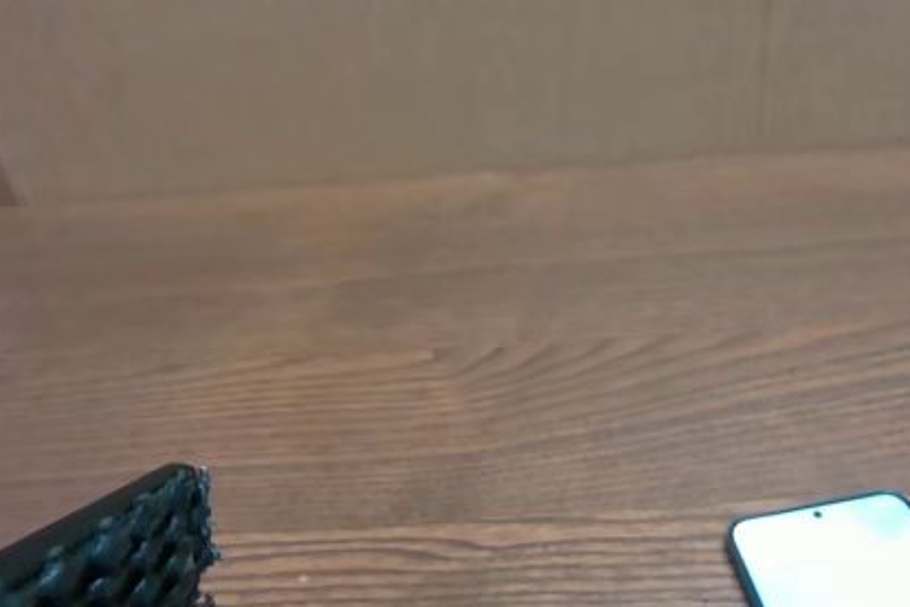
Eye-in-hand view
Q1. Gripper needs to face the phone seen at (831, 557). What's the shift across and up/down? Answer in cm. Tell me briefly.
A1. 10.5 cm right and 14.8 cm down, roughly.

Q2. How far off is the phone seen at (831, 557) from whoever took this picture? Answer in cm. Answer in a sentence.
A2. That's 26.7 cm.

